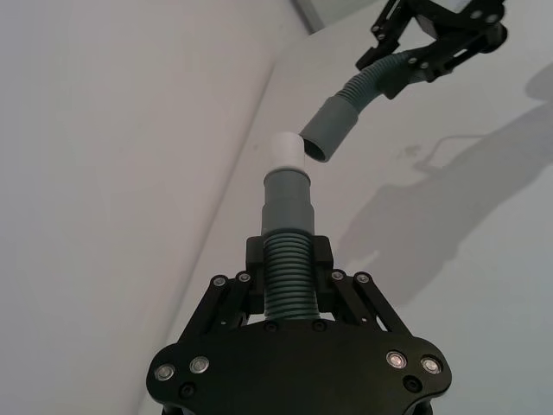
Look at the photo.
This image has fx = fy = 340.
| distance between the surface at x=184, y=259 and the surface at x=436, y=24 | 347mm |
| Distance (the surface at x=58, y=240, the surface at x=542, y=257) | 400mm |
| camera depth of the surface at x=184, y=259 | 419mm |
